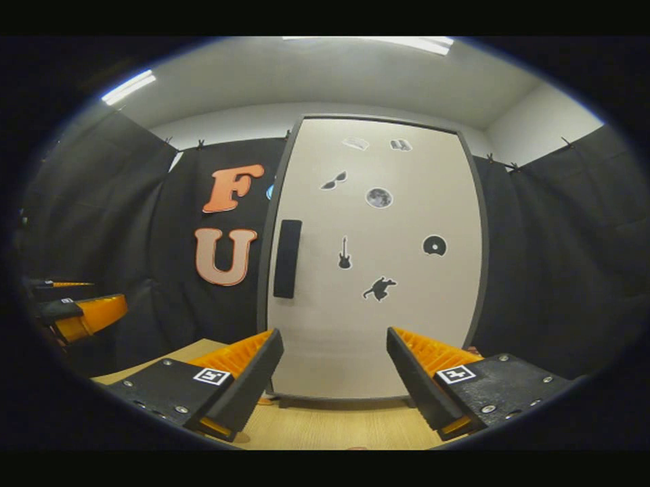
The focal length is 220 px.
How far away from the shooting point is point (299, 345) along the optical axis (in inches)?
12.28

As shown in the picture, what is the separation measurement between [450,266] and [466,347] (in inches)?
6.87

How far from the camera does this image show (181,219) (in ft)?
2.899

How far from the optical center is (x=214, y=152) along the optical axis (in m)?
0.981

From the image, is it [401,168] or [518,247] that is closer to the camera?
[401,168]

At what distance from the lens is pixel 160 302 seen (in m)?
0.768

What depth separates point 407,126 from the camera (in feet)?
1.305

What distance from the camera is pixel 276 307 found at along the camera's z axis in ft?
1.063

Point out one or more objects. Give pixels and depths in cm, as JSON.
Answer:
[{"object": "black vertical handle", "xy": [287, 258], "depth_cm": 31.2}]

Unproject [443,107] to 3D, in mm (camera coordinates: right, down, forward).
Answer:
(1232, -1652, 1590)

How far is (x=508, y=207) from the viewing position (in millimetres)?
847

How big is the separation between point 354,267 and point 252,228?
26.91 inches

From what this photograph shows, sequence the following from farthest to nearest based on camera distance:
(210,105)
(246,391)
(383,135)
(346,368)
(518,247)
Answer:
1. (210,105)
2. (518,247)
3. (383,135)
4. (346,368)
5. (246,391)

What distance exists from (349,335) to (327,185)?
28.7 centimetres

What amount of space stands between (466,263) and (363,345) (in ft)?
0.767

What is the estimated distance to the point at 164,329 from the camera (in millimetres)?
733

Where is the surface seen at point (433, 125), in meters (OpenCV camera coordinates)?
(0.259, -0.328, 0.400)

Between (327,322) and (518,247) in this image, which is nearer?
(327,322)
